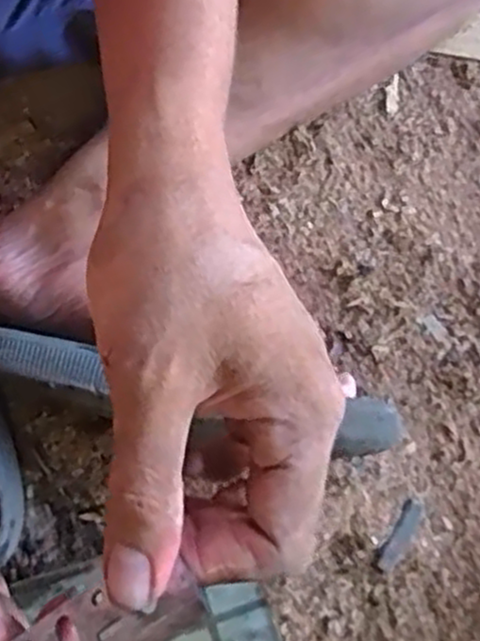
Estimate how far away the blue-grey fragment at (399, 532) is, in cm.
47.7
